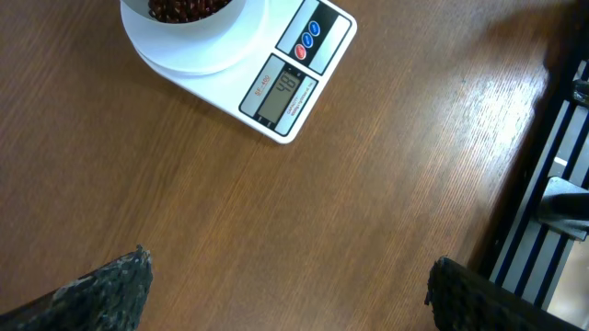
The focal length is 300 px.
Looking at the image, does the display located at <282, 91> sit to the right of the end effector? no
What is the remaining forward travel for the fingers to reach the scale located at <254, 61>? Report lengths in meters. 0.242m forward.
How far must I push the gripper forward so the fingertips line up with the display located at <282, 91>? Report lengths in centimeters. 23.1cm forward.
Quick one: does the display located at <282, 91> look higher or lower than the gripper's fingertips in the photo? The display located at <282, 91> is higher in the photo.
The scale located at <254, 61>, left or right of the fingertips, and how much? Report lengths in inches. About 1.6in to the left.
